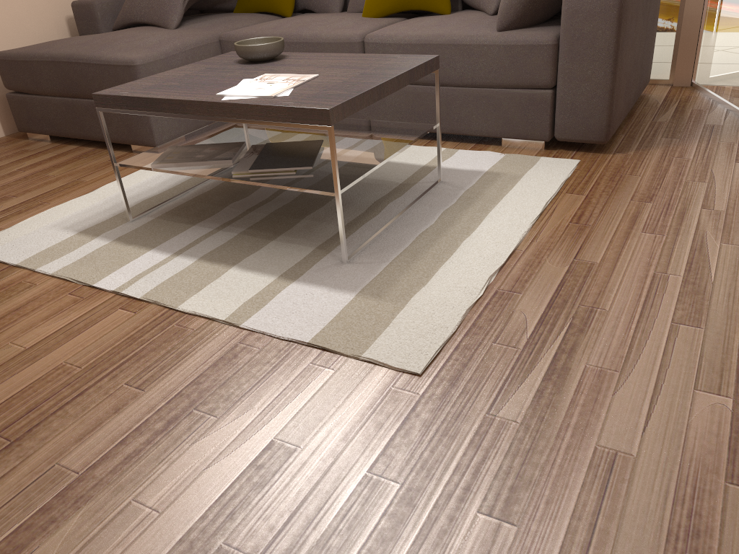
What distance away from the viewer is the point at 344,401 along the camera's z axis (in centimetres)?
163

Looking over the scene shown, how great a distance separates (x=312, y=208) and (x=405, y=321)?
1.00 meters

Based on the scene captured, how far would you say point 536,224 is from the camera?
2451 mm

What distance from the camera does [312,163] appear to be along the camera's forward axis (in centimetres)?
240

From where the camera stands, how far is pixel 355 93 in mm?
2162

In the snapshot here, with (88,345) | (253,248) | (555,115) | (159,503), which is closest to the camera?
(159,503)

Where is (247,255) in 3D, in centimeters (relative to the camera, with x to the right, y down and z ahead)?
(-45, -8, 239)

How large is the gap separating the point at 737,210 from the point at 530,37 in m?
1.21

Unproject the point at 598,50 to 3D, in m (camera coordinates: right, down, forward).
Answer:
(1.02, -1.01, 2.84)

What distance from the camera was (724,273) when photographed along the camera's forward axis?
6.67ft

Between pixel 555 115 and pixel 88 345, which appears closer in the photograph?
pixel 88 345

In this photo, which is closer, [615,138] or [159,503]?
[159,503]

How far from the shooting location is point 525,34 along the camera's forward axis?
299 cm

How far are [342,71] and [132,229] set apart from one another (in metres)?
1.10

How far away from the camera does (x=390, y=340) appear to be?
184cm

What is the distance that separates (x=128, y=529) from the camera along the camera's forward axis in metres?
1.33

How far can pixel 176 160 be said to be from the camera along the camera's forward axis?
2.57 meters

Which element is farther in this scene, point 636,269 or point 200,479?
point 636,269

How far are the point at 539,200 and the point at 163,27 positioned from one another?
268 centimetres

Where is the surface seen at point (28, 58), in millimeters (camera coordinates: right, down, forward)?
(-2008, -1290, 3769)

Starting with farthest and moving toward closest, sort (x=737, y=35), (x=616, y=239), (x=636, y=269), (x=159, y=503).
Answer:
(x=737, y=35) > (x=616, y=239) > (x=636, y=269) > (x=159, y=503)

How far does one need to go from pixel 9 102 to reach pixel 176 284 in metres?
2.68

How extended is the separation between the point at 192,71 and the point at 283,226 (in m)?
0.80
